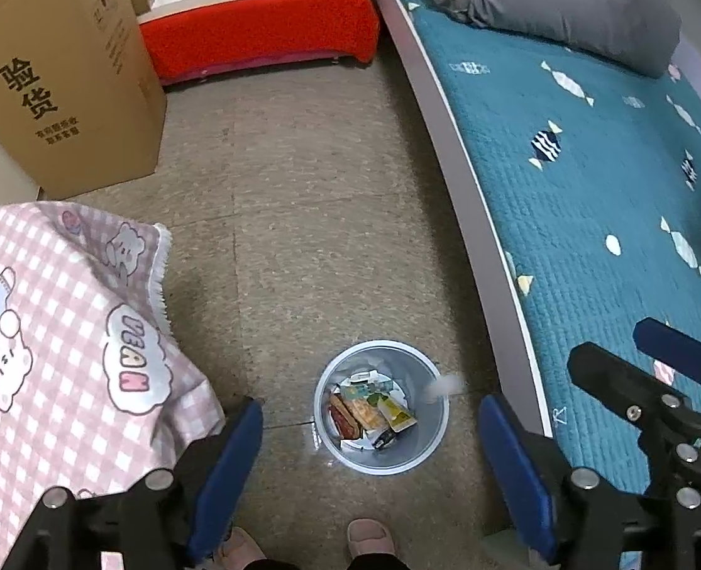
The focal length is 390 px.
Find the depth of the surface at column 424, row 3. Give it in centimetres. 85.2
Is it the surface at column 106, row 383 or the surface at column 332, row 106 that's closer to the camera? surface at column 106, row 383
The surface at column 615, row 62 — depth in centimetres? 87.8
Quick one: the surface at column 571, row 182 or the surface at column 41, row 297, which is farther out from the camera? surface at column 571, row 182
The surface at column 141, row 257 — depth in centimetres? 51.4
